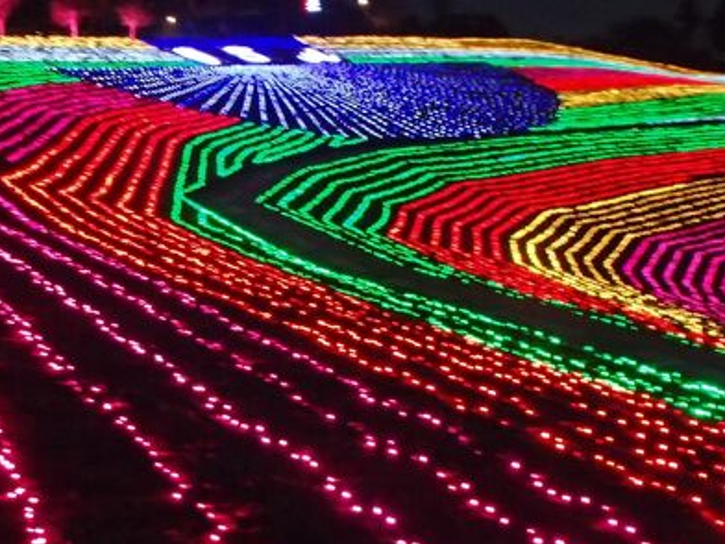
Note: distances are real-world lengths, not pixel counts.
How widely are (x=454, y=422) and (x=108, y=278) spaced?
4.29 metres

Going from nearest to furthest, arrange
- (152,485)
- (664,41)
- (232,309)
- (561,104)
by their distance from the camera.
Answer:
(152,485) < (232,309) < (561,104) < (664,41)

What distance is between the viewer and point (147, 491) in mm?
4976

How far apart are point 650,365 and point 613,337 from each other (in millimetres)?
953

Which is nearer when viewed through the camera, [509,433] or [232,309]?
[509,433]

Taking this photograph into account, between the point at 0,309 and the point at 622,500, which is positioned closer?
the point at 622,500

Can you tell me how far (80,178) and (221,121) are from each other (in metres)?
9.05

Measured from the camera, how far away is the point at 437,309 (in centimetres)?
1084

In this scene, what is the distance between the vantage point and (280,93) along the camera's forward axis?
3116cm

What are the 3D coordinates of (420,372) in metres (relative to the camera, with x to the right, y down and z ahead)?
(0.44, 0.76, 7.99)

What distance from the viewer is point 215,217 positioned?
52.5ft

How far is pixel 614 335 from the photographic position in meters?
10.5

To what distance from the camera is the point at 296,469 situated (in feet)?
18.3

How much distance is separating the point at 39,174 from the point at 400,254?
6.18 metres

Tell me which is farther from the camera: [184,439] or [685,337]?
[685,337]

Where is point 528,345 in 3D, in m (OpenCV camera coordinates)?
(1.49, 0.67, 9.67)

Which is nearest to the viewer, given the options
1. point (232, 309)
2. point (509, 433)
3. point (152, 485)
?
point (152, 485)

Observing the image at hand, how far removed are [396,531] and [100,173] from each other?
1410 cm

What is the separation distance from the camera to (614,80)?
4053 centimetres

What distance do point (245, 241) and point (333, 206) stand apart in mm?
5297

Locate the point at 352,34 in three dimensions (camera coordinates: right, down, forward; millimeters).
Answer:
(-555, -11771, 53171)

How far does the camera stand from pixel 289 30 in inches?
2062

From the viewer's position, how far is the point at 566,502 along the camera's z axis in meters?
5.71
